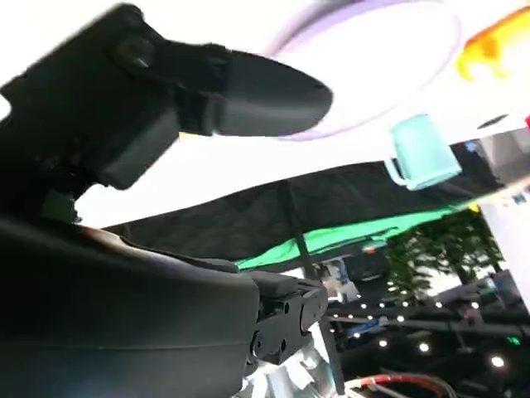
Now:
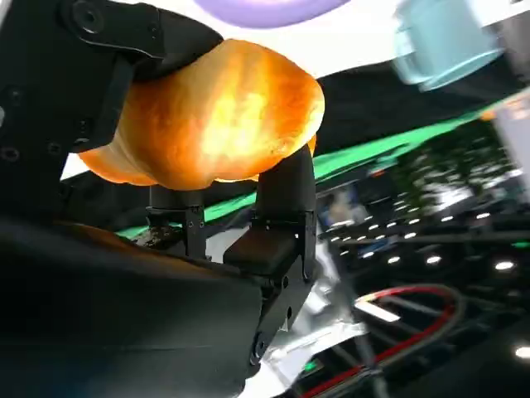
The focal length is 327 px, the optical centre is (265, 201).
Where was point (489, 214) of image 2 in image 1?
[478, 305]
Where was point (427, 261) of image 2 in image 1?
[417, 349]
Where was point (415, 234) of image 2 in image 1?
[405, 318]
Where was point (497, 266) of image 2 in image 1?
[489, 363]
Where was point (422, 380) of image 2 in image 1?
out of view
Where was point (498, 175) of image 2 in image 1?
[486, 265]
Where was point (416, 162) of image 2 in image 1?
[408, 243]
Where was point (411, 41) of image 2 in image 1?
[396, 154]
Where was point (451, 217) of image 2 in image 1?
[443, 304]
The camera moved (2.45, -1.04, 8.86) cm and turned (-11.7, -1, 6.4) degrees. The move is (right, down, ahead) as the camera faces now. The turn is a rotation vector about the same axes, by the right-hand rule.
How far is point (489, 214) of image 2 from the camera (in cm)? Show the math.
Same point in image 1: (478, 305)
Lens distortion: small
Without the rotation = (478, 305) rotated by (11.7, 1, -6.4) degrees = (485, 212)
Shift in x = 485 − 489 = -4 px, too small to triangulate
Estimated depth ≈ 432.7 cm
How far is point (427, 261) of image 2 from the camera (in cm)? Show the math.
Same point in image 1: (417, 349)
Lens distortion: small
Without the rotation = (417, 349) rotated by (11.7, 1, -6.4) degrees = (425, 259)
Shift in x = 425 − 427 = -2 px, too small to triangulate
Estimated depth ≈ 473.2 cm
